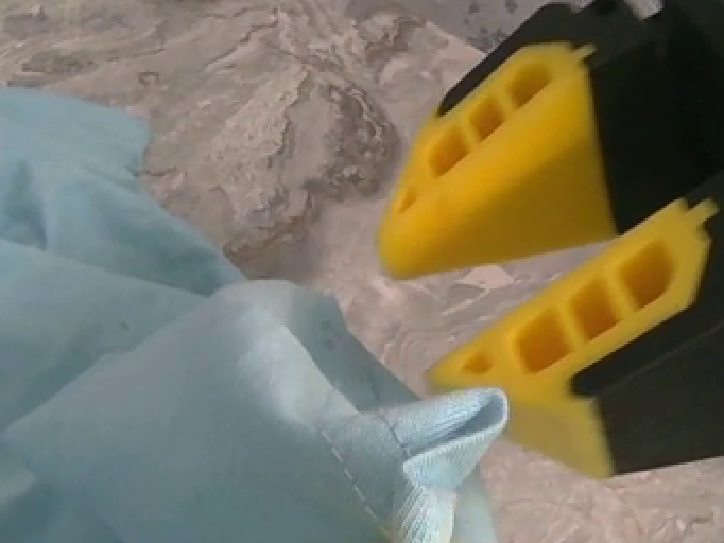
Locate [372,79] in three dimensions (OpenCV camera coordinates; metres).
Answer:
(0.008, -0.133, 0.579)

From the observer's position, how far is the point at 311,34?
1.941 ft

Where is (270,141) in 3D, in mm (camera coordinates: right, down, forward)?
(-54, -78, 505)

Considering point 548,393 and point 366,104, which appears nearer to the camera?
point 548,393

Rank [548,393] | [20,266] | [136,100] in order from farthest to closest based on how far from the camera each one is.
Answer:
[136,100] > [20,266] > [548,393]

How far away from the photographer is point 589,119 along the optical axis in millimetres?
181

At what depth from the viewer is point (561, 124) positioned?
18.0 centimetres

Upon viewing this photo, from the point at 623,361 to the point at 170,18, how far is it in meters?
0.481

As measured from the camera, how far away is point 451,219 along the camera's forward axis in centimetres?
19.1

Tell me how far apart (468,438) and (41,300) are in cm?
29.6

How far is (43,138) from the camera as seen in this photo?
429 mm

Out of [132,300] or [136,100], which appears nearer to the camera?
[132,300]

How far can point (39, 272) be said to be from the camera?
1.160ft

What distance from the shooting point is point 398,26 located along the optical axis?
2.096 ft

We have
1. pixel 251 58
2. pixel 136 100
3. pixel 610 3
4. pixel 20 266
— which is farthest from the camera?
pixel 251 58

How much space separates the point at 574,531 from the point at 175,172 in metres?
0.279

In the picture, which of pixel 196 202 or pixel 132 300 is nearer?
pixel 132 300

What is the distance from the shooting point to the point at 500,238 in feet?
0.656

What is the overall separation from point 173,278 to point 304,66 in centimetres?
23.0

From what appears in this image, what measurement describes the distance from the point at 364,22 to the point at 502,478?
1.221 feet

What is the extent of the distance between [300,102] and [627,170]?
0.367 m

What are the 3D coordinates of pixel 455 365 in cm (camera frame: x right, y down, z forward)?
(1.9, 1.9, 16.4)

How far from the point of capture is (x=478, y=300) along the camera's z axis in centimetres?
47.1
